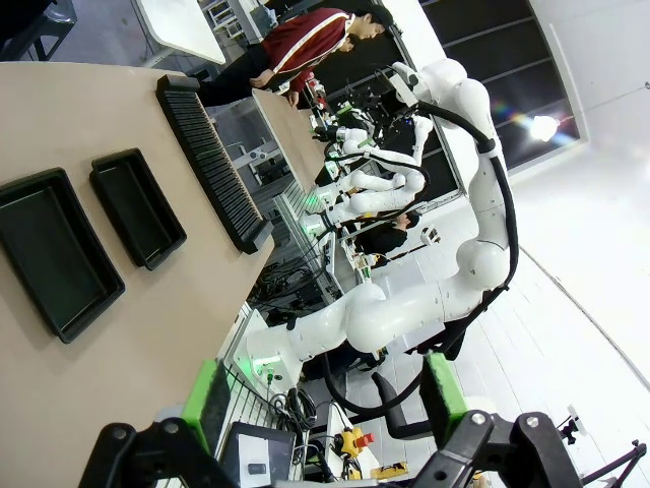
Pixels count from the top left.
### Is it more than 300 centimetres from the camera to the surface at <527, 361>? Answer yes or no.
no

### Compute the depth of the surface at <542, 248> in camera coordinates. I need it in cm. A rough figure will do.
roughly 290 centimetres

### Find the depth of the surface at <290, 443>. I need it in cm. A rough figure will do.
roughly 75 centimetres

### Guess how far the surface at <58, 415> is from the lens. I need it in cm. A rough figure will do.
roughly 29 centimetres

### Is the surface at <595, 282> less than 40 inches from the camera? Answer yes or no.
no

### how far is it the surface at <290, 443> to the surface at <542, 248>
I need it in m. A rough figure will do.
roughly 2.99 metres

